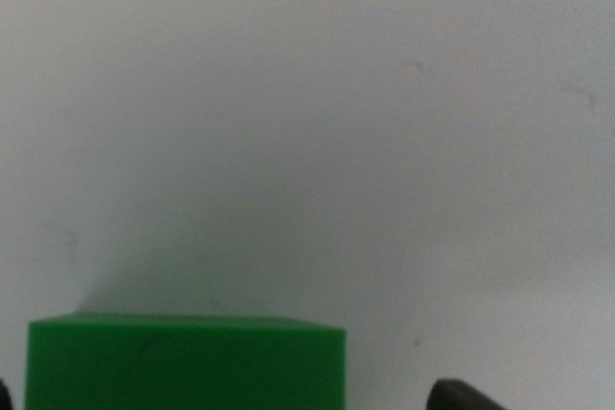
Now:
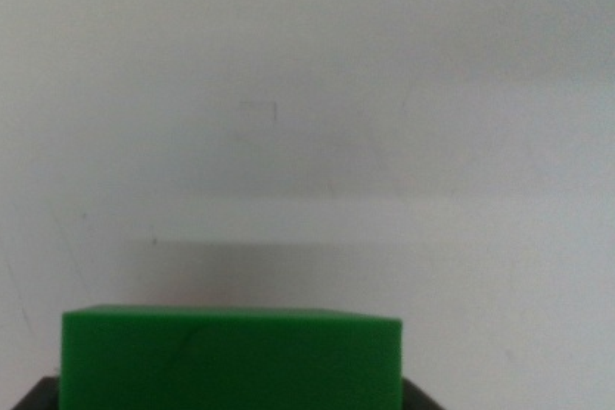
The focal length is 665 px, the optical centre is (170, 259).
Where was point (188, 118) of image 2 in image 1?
out of view
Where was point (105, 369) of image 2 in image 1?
moved
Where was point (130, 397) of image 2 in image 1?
moved
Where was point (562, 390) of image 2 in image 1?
out of view
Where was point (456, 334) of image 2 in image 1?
out of view
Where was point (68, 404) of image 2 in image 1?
on the gripper
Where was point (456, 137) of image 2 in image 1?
out of view
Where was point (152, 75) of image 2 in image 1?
out of view
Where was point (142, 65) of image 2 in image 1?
out of view
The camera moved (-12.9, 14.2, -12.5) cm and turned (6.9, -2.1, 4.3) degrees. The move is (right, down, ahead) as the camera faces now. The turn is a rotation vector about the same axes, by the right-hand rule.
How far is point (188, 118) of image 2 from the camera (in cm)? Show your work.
In image 1: out of view, so can't triangulate
Depth by eye ~ 26.2 cm
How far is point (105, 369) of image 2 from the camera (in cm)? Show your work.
In image 1: it moved, so can't triangulate
Depth by eye ~ 9.8 cm
